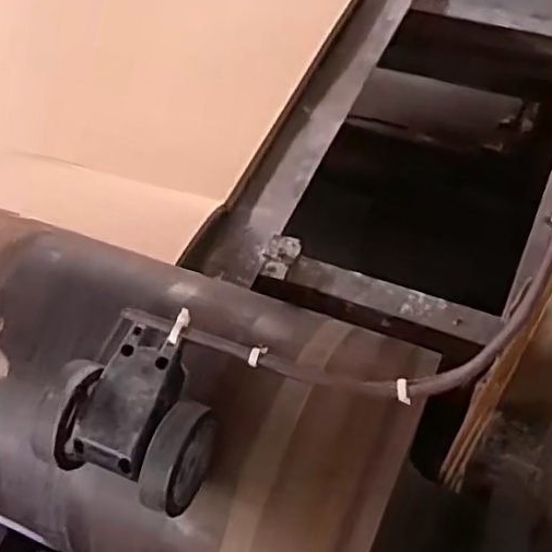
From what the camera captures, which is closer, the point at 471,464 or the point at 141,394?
the point at 141,394

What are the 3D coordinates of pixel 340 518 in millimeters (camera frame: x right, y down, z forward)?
(36, 136, 375)

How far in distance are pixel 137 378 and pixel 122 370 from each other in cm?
1.0

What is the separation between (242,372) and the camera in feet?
1.399

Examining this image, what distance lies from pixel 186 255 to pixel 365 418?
456 millimetres

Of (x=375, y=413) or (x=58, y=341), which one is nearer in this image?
(x=375, y=413)

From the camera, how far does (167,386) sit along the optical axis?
0.375m

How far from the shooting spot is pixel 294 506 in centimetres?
38.1

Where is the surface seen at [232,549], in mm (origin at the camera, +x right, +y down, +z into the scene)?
(-26, 162, 392)

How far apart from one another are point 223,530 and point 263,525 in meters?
0.026

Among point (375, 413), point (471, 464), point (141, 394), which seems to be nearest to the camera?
point (141, 394)

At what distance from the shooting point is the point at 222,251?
83.1cm

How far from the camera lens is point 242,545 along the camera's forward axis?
390mm

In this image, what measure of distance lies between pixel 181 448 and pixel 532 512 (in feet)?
0.750

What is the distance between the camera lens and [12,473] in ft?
1.452

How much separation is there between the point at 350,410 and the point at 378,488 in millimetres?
49

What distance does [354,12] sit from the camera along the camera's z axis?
1.149 meters

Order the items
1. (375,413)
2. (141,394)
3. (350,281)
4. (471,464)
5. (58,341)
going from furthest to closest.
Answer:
(350,281), (471,464), (58,341), (375,413), (141,394)

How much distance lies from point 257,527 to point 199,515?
3.7cm

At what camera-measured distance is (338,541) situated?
1.231ft

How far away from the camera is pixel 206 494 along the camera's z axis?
0.399 metres

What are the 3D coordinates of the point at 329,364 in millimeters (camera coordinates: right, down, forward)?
(33, 57, 433)

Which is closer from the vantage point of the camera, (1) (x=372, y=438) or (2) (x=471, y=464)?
(1) (x=372, y=438)
